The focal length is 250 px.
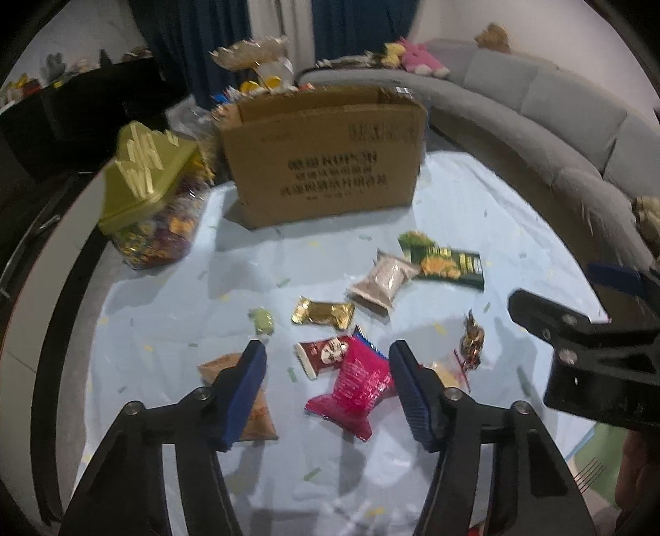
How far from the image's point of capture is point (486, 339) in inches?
8.30

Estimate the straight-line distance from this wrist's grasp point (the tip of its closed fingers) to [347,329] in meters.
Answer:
0.105

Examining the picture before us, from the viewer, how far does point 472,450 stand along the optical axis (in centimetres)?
5.0

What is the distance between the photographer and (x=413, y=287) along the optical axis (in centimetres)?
25.7

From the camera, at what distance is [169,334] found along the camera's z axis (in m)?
0.239

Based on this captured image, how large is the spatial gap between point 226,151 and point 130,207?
142mm

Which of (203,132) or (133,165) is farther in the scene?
(203,132)

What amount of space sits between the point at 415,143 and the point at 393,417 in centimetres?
28.9

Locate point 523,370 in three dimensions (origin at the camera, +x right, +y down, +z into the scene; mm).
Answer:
(194, 89, 183)

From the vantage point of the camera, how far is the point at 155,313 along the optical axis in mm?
257

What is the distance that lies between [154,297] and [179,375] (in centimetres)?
12.3

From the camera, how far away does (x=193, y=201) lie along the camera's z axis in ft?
1.119

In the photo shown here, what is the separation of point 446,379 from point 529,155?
3.182 ft

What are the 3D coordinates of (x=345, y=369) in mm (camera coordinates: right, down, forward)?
(14, 67, 183)

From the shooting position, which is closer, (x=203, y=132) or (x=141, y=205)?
(x=141, y=205)

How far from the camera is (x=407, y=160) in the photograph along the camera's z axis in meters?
0.277

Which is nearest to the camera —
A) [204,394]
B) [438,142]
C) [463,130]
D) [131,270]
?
[204,394]

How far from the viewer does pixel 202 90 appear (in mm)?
1713

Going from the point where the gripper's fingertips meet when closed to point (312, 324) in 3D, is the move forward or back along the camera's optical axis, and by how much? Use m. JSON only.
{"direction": "forward", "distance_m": 0.109}

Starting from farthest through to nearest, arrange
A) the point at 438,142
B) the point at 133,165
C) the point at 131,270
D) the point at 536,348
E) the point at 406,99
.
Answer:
the point at 438,142 → the point at 131,270 → the point at 406,99 → the point at 133,165 → the point at 536,348

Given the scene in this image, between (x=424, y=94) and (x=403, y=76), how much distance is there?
0.451m

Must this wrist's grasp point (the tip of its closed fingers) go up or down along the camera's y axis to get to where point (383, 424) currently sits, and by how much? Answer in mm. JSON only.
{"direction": "down", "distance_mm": 80}

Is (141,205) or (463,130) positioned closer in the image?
(141,205)

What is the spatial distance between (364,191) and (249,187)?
0.471 ft

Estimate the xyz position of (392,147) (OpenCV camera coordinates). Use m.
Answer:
(0.075, -0.155, 0.260)

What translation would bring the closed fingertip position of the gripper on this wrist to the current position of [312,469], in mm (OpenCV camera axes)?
(-11, 112, 27)

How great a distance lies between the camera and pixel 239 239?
0.324 metres
